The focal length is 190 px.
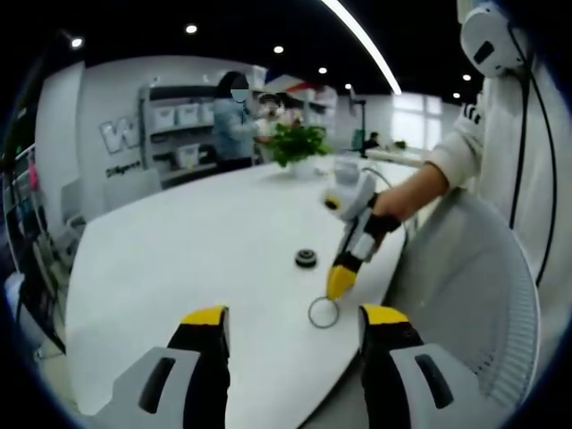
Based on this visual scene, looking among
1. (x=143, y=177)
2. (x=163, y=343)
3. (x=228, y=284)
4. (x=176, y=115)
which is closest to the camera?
(x=163, y=343)

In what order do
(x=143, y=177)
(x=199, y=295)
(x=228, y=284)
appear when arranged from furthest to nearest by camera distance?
(x=143, y=177) → (x=228, y=284) → (x=199, y=295)

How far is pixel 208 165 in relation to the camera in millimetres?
2216

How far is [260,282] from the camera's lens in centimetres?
31.8

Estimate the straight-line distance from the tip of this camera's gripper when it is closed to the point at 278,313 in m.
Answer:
0.164

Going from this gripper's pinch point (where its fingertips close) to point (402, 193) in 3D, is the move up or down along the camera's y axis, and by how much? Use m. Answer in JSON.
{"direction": "up", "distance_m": 0.097}

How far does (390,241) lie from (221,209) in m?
0.545

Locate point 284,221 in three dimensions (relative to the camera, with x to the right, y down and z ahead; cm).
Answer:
(-1.7, 0.6, 54.3)

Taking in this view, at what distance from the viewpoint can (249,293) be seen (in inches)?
11.50

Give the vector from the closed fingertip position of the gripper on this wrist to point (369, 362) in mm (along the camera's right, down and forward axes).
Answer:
(32, 6, -54)

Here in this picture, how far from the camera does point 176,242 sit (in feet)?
1.434

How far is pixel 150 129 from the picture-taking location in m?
1.487

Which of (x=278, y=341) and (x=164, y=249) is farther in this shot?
(x=164, y=249)

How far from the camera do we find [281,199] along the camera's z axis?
2.324 ft

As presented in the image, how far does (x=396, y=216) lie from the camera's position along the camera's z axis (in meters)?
0.262

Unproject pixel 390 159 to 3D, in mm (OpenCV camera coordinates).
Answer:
(1798, -1073, 2981)

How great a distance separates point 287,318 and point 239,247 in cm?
22.3

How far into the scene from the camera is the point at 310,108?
3659mm

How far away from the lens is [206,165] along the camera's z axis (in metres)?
2.193

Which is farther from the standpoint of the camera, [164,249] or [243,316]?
[164,249]

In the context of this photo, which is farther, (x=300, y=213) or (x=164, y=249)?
(x=300, y=213)

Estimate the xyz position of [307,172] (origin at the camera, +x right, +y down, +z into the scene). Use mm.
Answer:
(89, -253, 1001)

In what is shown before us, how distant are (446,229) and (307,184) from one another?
0.705 m

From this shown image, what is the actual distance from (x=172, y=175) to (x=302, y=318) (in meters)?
2.284

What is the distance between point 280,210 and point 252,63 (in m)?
3.515

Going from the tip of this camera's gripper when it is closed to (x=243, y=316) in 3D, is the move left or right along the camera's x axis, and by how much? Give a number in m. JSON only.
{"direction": "left", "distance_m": 0.073}

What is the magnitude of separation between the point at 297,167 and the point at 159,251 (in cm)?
78.5
